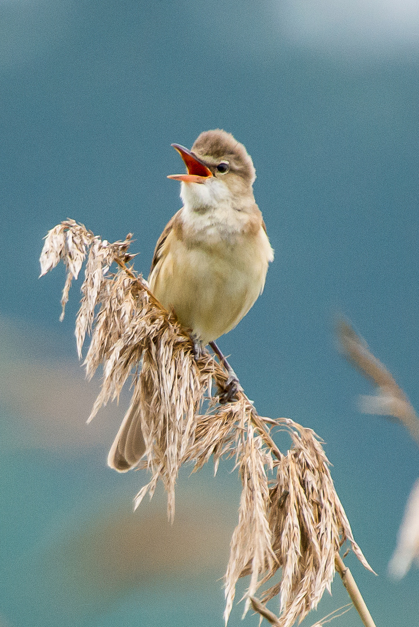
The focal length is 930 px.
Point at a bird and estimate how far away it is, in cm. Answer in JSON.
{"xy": [206, 256], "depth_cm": 41.4}
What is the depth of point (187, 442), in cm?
32.2
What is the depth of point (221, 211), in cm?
42.1
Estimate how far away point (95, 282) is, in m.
0.325
